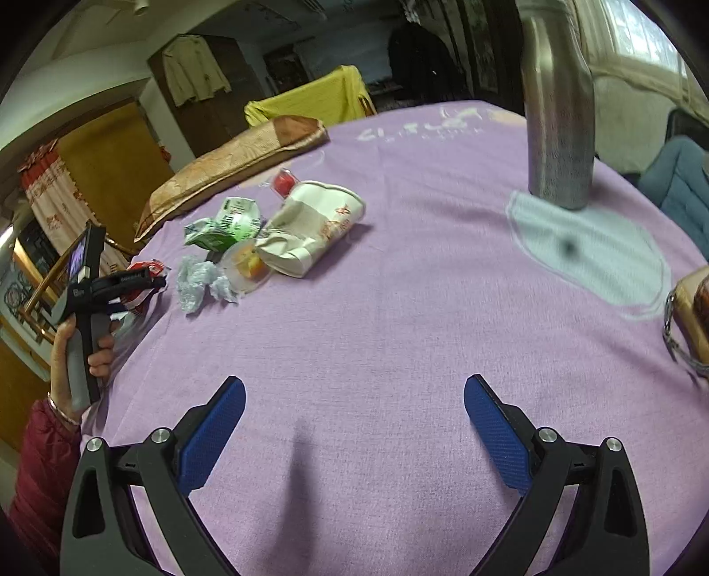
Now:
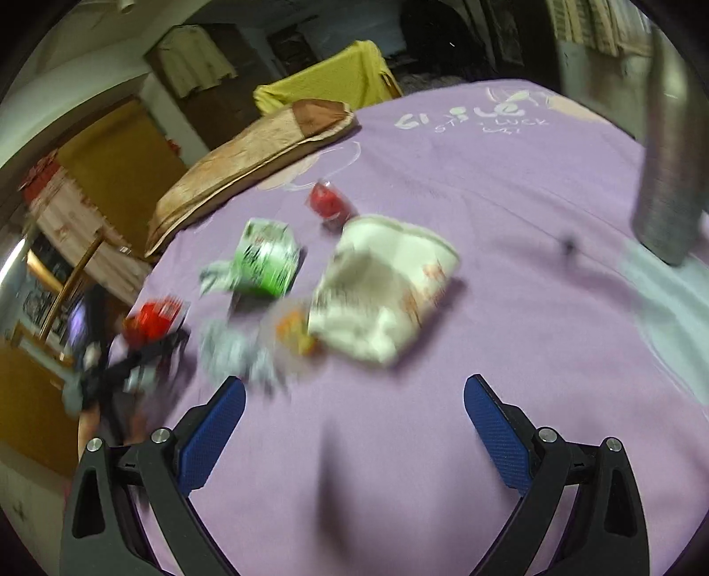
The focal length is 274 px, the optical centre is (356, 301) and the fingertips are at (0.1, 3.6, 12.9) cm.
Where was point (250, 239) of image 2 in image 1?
[226, 211]
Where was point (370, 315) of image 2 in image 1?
[297, 237]
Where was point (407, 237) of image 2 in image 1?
[328, 191]
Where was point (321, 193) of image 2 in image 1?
[282, 178]
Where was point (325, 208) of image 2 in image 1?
[284, 188]
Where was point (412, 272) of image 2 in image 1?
[328, 212]
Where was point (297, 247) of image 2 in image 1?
[261, 217]
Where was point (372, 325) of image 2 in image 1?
[297, 242]
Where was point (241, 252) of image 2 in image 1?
[219, 219]
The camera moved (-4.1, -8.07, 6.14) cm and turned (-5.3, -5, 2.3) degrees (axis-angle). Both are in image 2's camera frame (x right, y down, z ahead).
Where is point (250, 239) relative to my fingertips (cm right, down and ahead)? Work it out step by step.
Same point in image 1: (226, 211)
Lens distortion: too large to triangulate
Depth by eye ≈ 26.2 cm
Right of the camera ≈ -10.9 cm
Down from the camera ≈ -6.4 cm
From the fingertips = (right, down, depth) − fingertips = (-10.9, -6.4, 26.2) − (0.1, 3.6, 12.9) = (-11.0, -10.0, 13.3) cm
Between the fingers? no
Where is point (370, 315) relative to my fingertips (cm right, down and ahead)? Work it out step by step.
Same point in image 1: (297, 237)
Lens distortion: small
Without the rotation = (297, 237) rotated by (5.3, 5, -2.3) degrees = (317, 213)
Parallax in y = 213 − 315 = -102 px
Pixels from centre = 213 − 301 = -88 px
Depth = (focal length × move down − pixels from centre × move ahead) / parallax = (274 × (-8.07) − (-88) × 6.14) / (-102) = (-2211.18 − (-540.32)) / (-102) = -1670.86 / (-102) = 16.4 cm
Right of the camera = (x − centre x) × depth / focal length = (370 − 356) × 16.4 / 274 = 0.8 cm
Down from the camera = (y − centre y) × depth / focal length = (315 − 301) × 16.4 / 274 = 0.8 cm
From the fingertips = (right, down, depth) − fingertips = (0.8, 0.8, 16.4) − (0.1, 3.6, 12.9) = (0.7, -2.8, 3.5) cm
Between the fingers? no
